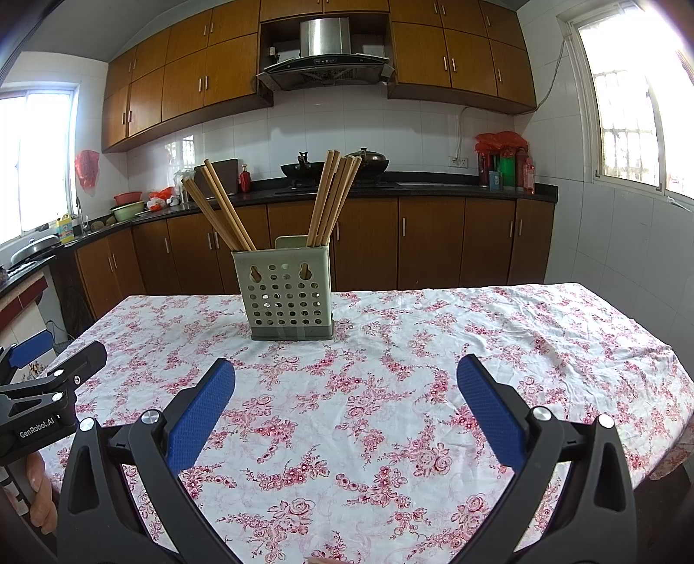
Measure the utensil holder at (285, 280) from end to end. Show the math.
Actual size ~ 15.4 cm
Edge pixels: (279, 237), (285, 339)
Apparent size = sqrt((285 - 279)**2 + (339 - 237)**2) = 102 px
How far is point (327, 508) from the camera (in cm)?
15.8
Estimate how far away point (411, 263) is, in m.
1.582
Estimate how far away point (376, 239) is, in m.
1.529
